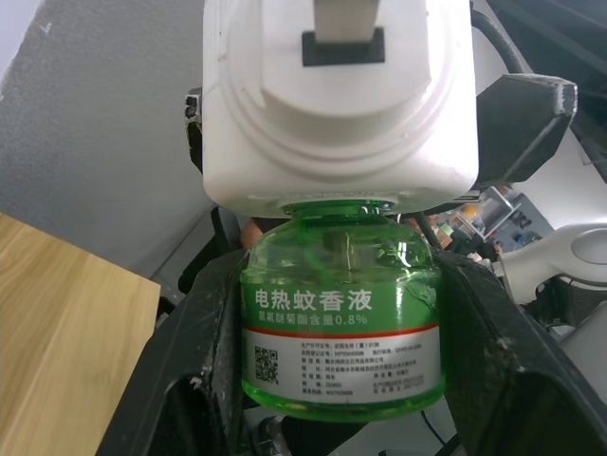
pixel <389, 357>/pixel <22, 359> closer to camera ... pixel <389, 357>
the label near <340, 346> z-depth ... 3 inches
pixel <389, 357> to pixel <431, 39> dist ... 2 inches
sensor-to-pixel <225, 190> distance ... 3 inches
the green bottle near <341, 323> depth estimate ... 3 inches
pixel <38, 165>/pixel <431, 39> closer to camera ... pixel <431, 39>
lens-to-pixel <305, 294> distance ... 3 inches
camera-to-pixel <352, 383> distance ... 3 inches
